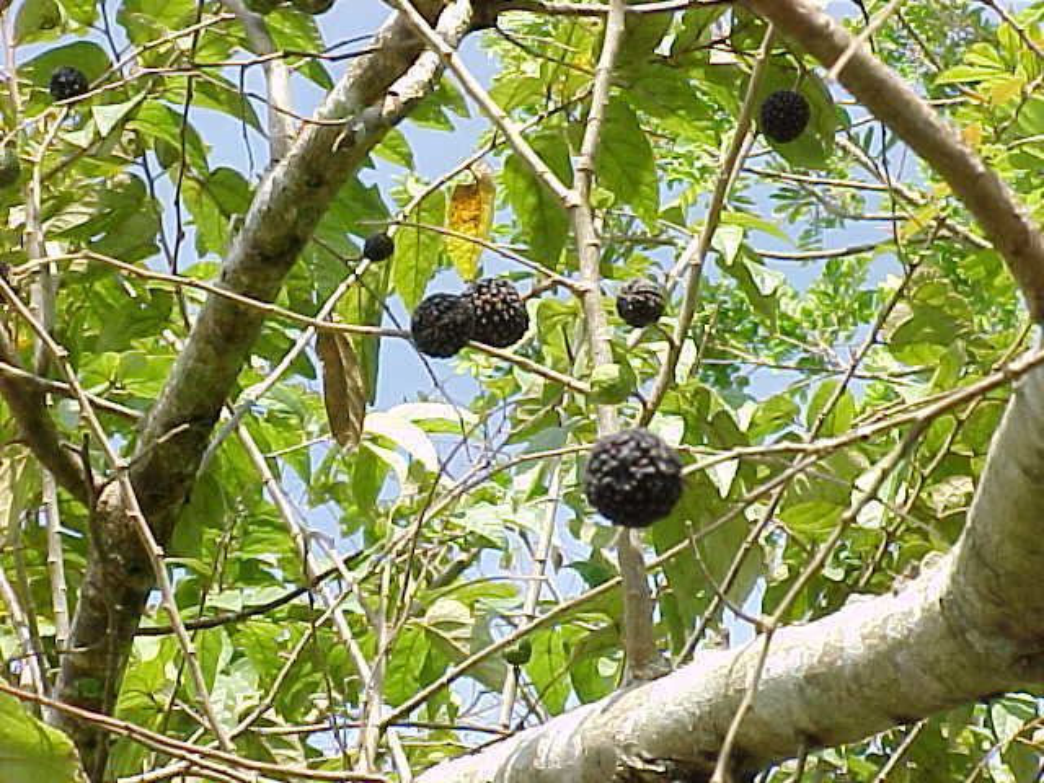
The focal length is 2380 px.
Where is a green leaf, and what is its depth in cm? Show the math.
Position in the image: (539, 198)
Edge pixels: (537, 134), (542, 263)
Size in the image = √((542 - 537)² + (263 - 134)²) = 129 px
Real size ≈ 5.6 cm
Distance from the camera = focal length · real size / size in the image = 2380 · 5.6 / 129 = 103.3 cm
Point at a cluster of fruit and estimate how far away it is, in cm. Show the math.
Position in the image: (470, 318)
Edge pixels: (410, 331), (524, 305)
Size in the image = √((524 - 410)² + (331 - 305)²) = 117 px
Real size ≈ 4.3 cm
Distance from the camera = focal length · real size / size in the image = 2380 · 4.3 / 117 = 87.5 cm
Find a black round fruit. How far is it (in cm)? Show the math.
Position in the image: (633, 478)
Edge pixels: (591, 452), (674, 503)
Size in the image = √((674 - 591)² + (503 - 452)²) = 97 px
Real size ≈ 2.9 cm
Distance from the camera = focal length · real size / size in the image = 2380 · 2.9 / 97 = 71.2 cm
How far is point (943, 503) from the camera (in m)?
0.983
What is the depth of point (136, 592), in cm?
103.9
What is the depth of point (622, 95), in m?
1.047
